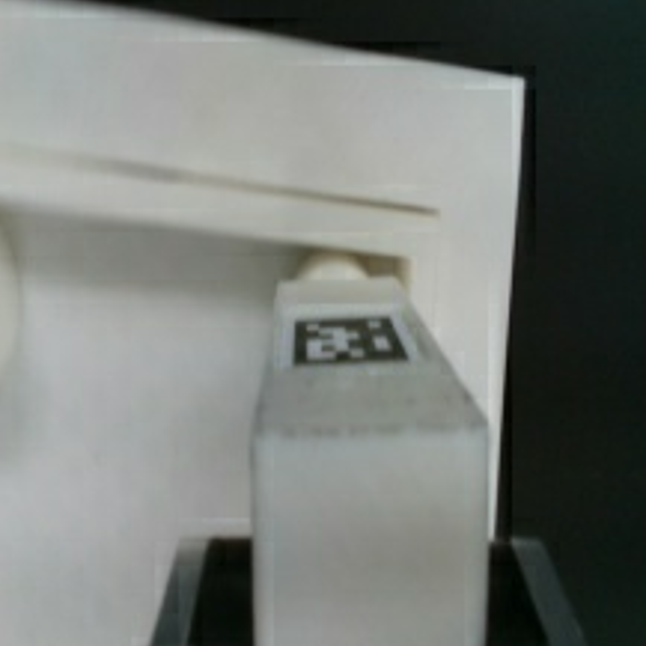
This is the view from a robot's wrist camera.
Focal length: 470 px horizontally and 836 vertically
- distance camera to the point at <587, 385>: 16.0cm
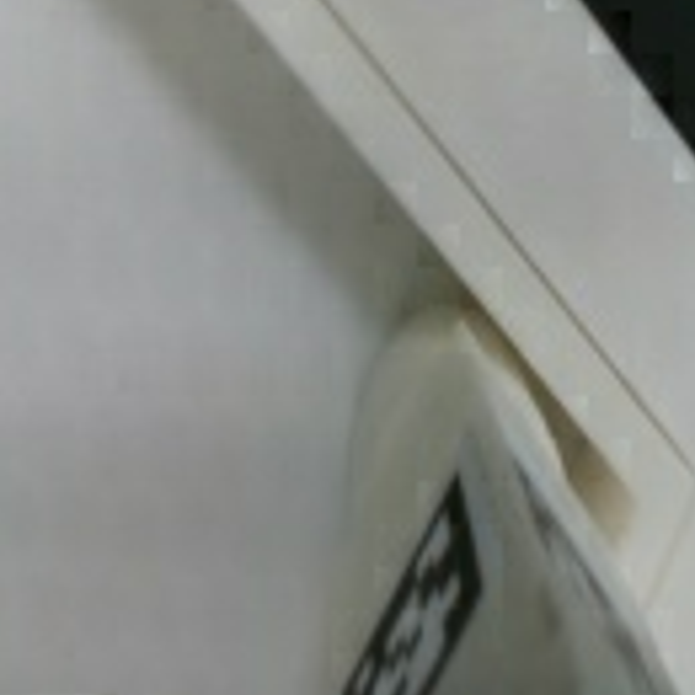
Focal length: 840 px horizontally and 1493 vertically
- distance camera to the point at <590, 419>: 12.1cm
